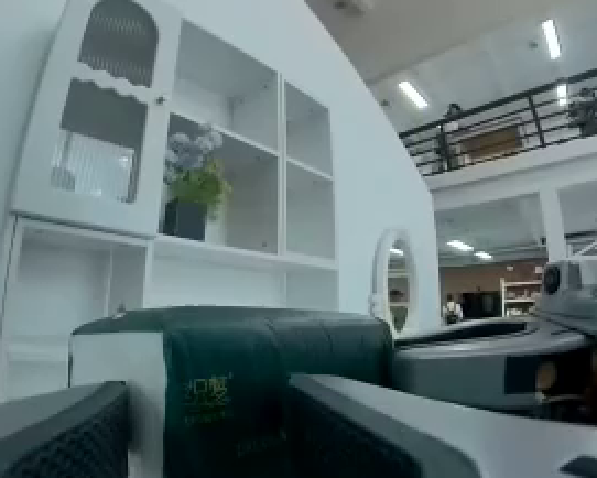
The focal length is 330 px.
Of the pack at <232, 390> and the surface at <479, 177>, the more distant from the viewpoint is the surface at <479, 177>.
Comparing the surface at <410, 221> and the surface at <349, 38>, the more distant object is the surface at <349, 38>.
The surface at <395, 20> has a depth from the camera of 5.07 m.
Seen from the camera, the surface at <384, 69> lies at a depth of 5.50 m.
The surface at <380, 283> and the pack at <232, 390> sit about 1.78 m from each other.
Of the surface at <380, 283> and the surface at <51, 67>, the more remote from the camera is the surface at <380, 283>.
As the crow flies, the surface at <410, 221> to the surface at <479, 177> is 2.21 m.
